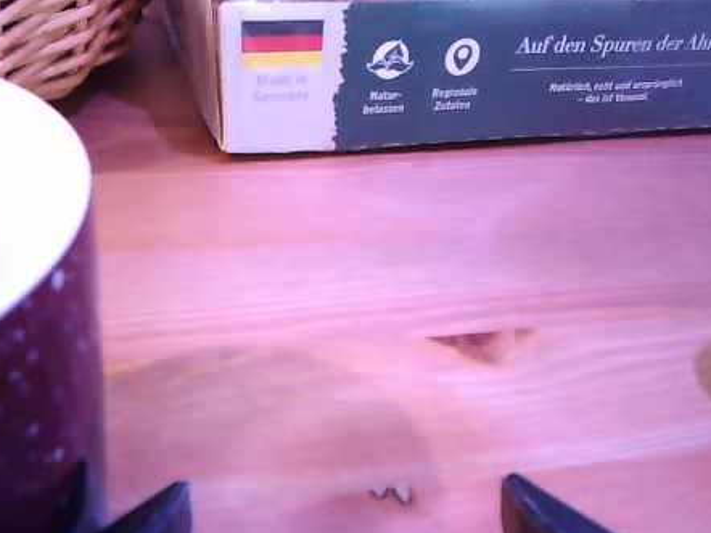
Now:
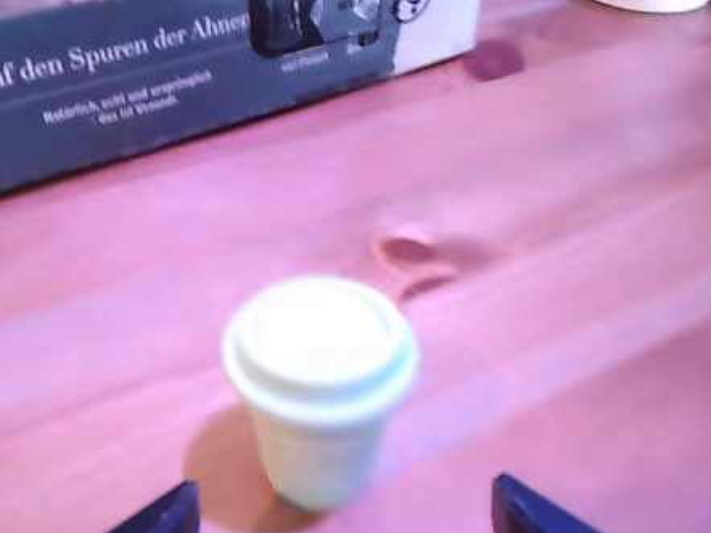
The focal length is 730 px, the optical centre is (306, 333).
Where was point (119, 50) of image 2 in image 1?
[630, 45]
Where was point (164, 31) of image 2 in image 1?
[669, 37]
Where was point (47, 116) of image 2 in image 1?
[552, 87]
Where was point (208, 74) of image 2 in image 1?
[680, 82]
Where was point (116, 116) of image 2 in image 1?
[599, 99]
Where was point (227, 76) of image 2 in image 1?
[694, 87]
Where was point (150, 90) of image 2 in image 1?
[633, 84]
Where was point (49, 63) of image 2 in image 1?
[577, 43]
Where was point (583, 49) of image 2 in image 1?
out of view
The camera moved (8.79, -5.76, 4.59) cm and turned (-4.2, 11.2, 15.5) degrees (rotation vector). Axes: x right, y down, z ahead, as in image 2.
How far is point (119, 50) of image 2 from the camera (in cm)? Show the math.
Same point in image 1: (630, 45)
Lens distortion: small
With the camera's turn undone = (630, 45) rotated by (4.2, -11.2, -15.5) degrees = (389, -57)
Parallax in x = 389 − 119 = 270 px
Pixels from centre = 389 − 306 = 83 px
Depth = (focal length × move right − pixels from centre × move ahead) / parallax = (730 × 8.79 − 83 × 4.59) / 270 = (6416.7 − 380.97) / 270 = 6035.73 / 270 = 22.4 cm
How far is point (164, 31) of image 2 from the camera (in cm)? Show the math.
Same point in image 1: (669, 37)
Lens distortion: small
With the camera's turn undone = (669, 37) rotated by (4.2, -11.2, -15.5) degrees = (422, -72)
Parallax in x = 422 − 164 = 258 px
Pixels from centre = 422 − 306 = 116 px
Depth = (focal length × move right − pixels from centre × move ahead) / parallax = (730 × 8.79 − 116 × 4.59) / 258 = (6416.7 − 532.44) / 258 = 5884.26 / 258 = 22.8 cm
